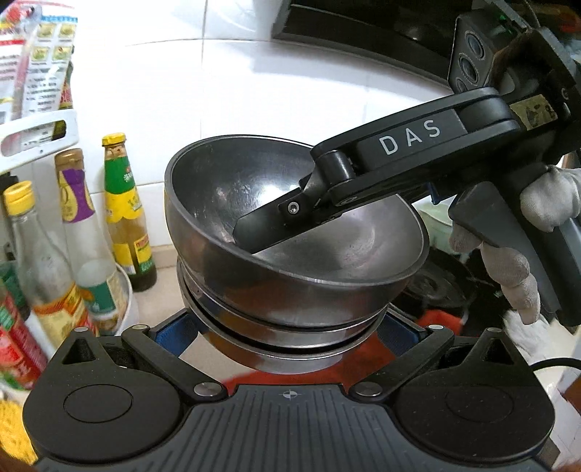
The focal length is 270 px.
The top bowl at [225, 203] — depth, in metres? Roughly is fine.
around 0.14 metres

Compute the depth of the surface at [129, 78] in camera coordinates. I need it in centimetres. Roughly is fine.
around 32 centimetres

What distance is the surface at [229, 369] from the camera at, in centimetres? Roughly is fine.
around 32 centimetres

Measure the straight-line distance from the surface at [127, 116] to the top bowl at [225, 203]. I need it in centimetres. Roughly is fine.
around 36 centimetres

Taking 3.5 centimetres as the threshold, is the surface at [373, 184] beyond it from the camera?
yes

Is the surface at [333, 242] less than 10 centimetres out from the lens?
no

